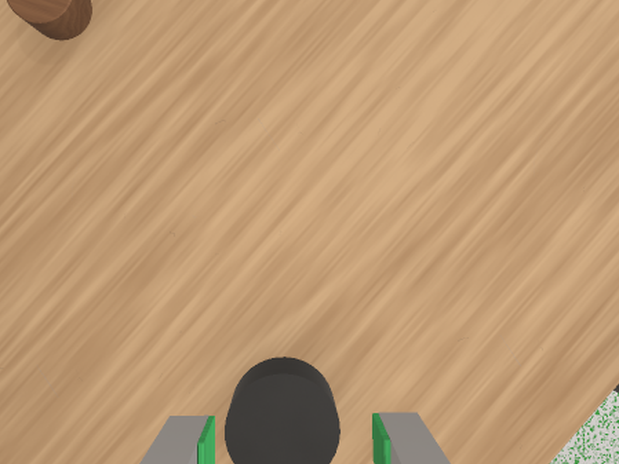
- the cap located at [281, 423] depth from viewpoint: 260 millimeters.
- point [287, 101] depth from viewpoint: 287 millimeters.
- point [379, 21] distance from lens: 288 millimeters.
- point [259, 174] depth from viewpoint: 287 millimeters.
